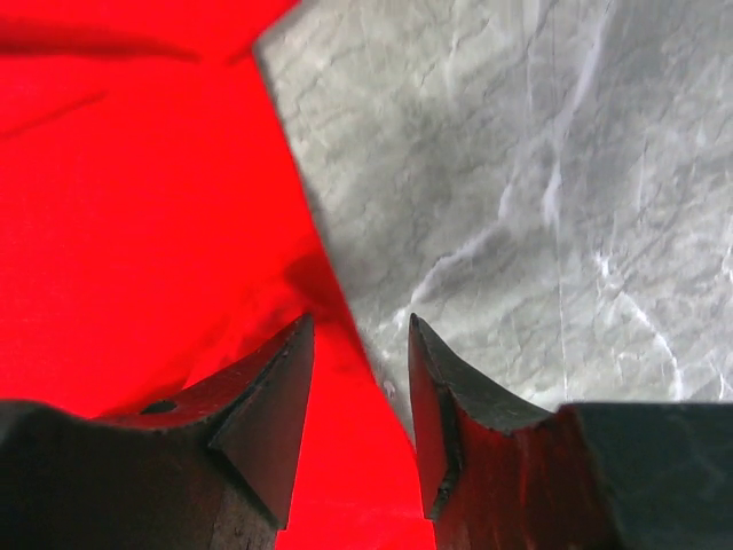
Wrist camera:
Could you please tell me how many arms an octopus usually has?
An octopus usually has eight arms.
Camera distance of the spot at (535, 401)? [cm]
18.3
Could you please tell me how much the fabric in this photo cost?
Sorry, the photo can't show its price.
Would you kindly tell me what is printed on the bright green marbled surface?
The marbled surface is actually grey, with pale veins.
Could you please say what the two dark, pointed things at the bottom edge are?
They look like the gripper's fingers.
